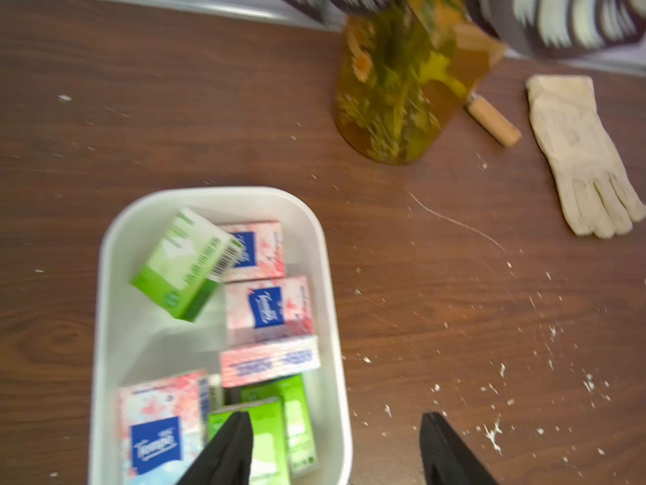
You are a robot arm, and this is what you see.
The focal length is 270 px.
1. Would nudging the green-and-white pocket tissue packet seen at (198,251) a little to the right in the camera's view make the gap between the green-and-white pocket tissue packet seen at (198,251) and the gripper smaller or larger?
smaller
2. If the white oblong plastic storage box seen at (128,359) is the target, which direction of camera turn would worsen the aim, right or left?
right
